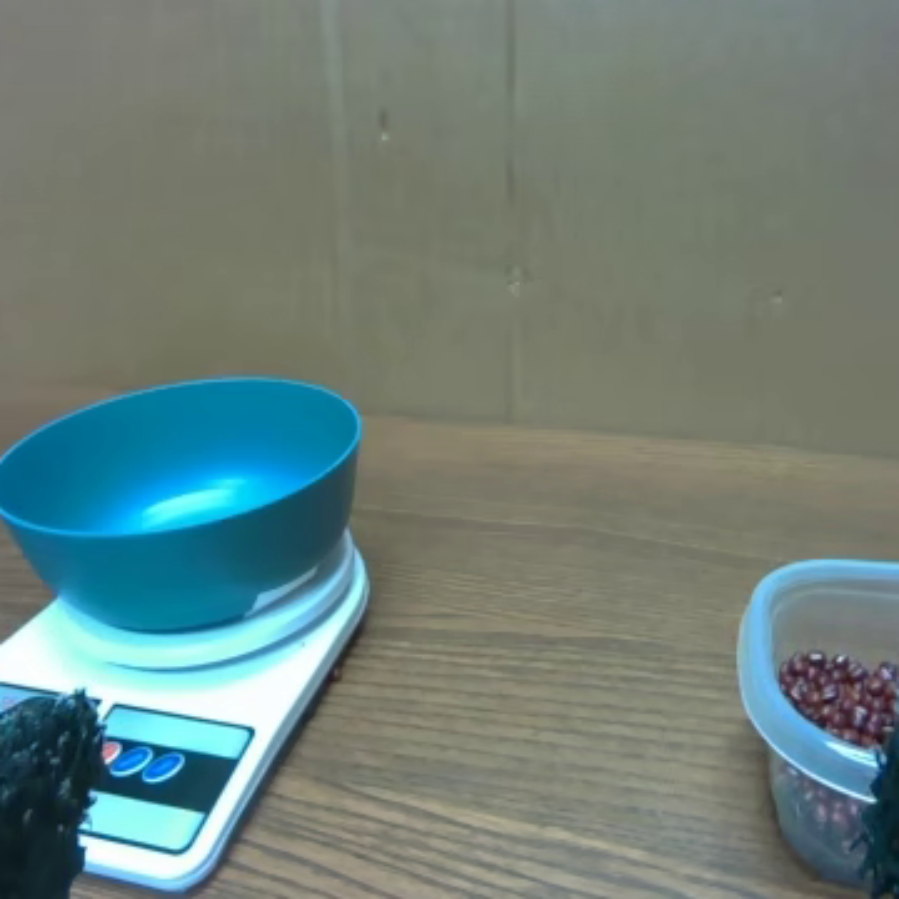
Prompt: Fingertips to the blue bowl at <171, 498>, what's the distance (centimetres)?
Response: ~39.9 centimetres

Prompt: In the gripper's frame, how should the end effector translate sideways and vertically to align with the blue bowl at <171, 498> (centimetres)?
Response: Left 18.3 centimetres; down 14.3 centimetres

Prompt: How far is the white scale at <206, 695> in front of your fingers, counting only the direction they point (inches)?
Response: ~7.6 inches

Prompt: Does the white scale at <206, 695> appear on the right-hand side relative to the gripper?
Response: No

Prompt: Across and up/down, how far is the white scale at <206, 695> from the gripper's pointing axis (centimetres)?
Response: Left 12.4 centimetres; down 16.6 centimetres

